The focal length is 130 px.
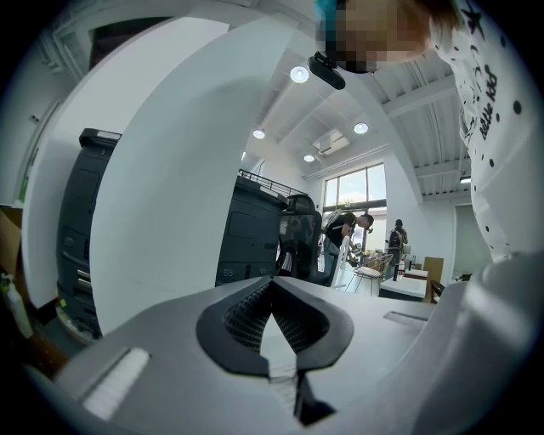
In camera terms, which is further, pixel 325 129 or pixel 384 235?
pixel 325 129

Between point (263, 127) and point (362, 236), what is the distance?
21.404 feet

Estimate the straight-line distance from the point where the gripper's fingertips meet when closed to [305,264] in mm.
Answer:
983

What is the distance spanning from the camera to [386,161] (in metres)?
3.761

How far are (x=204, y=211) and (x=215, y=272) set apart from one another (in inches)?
3.58

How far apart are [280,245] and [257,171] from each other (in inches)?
234.18

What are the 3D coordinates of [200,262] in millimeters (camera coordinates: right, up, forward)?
(-101, -70, 162)

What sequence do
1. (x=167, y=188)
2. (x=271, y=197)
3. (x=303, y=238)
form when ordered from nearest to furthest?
(x=167, y=188) → (x=271, y=197) → (x=303, y=238)

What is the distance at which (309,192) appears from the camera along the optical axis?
732.7 cm

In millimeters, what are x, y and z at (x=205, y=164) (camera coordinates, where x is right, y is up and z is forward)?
(-97, 72, 168)

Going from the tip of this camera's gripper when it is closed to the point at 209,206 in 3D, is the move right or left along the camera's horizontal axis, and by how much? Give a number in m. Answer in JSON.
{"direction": "left", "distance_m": 0.096}

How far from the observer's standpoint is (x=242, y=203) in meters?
0.646

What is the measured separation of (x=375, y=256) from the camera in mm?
3549

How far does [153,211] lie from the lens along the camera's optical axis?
13.5cm

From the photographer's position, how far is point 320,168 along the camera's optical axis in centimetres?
644.1

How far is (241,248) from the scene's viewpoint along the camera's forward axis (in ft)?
2.104

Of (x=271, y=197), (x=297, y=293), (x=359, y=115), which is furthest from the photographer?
(x=359, y=115)

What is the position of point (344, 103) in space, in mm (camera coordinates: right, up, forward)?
(2505, 3813, 3234)

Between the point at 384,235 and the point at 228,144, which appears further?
the point at 384,235

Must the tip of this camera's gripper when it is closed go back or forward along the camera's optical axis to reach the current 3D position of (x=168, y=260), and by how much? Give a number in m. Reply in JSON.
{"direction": "forward", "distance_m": 0.032}

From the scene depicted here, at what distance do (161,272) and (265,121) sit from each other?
248.00 inches

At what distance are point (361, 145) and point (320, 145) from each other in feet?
5.759

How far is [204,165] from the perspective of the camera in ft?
0.551

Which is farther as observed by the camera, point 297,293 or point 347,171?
point 347,171

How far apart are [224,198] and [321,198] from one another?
23.016ft

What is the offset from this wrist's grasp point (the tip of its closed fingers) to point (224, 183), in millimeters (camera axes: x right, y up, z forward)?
(-78, 98, 72)

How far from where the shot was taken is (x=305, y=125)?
4735mm
